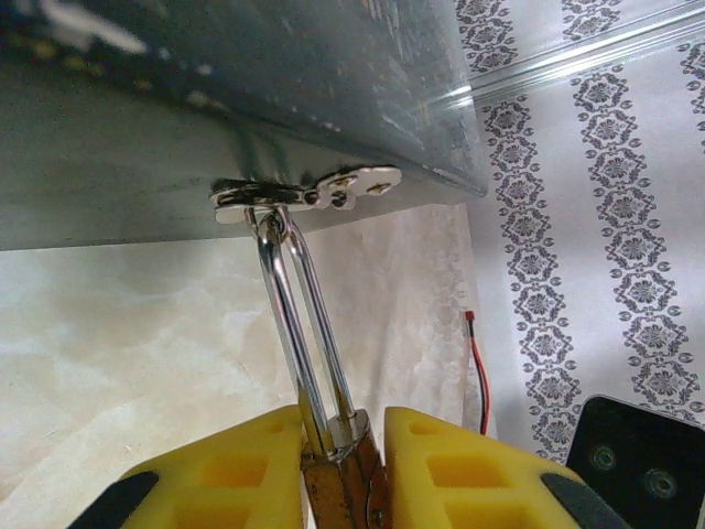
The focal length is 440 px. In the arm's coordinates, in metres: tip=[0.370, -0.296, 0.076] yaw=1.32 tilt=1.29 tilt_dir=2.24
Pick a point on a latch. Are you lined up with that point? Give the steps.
Latch: at (303, 194)
Going straight down, the gripper lands at: (149, 430)
Gap right in the picture ≈ -0.031 m, after correcting for the viewing angle (in raw pixels, the point is right of the landing spot)
Gap up in the picture ≈ 0.040 m
Picture right, in the arm's axes = (cos(yaw), sin(yaw)) = (cos(1.32), sin(1.32)) = (0.248, 0.969)
Picture up, in the arm's axes = (-sin(yaw), cos(yaw)) = (-0.969, 0.248)
Move = gap right × picture right + gap up × picture up = -0.031 × (0.248, 0.969) + 0.040 × (-0.969, 0.248) = (-0.046, -0.020) m
Goal = tip + move = (0.370, -0.296) + (-0.046, -0.020) = (0.324, -0.316) m
Length of the move = √((-0.046)² + (-0.020)²) = 0.050 m
Lined up (within 0.02 m)? 0.050 ≥ 0.02, so no
